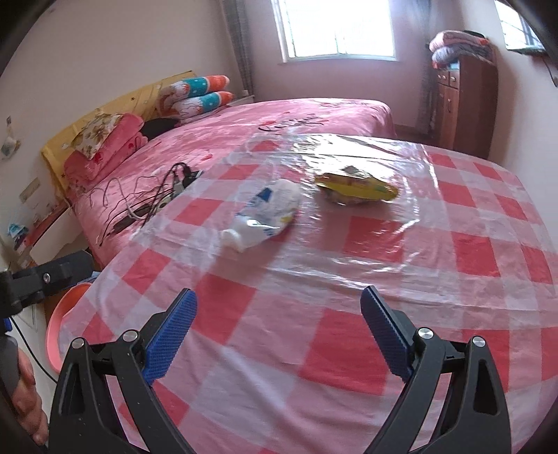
### Where along the depth axis is the bed located at 279,119, counting from the camera?
[A] 975 mm
[B] 620 mm
[A] 975 mm

### Depth reading at the counter located at 349,349?
[A] 28 mm
[B] 46 mm
[C] 121 mm
[D] 74 mm
[C] 121 mm

### Determine whether the point at 204,87 or the flattened yellow snack wrapper located at 356,187 is closer to the camera.
[A] the flattened yellow snack wrapper located at 356,187
[B] the point at 204,87
[A] the flattened yellow snack wrapper located at 356,187

### What's the distance to the point at 247,207 from the camera position?
[A] 141 mm
[B] 232 mm
[B] 232 mm

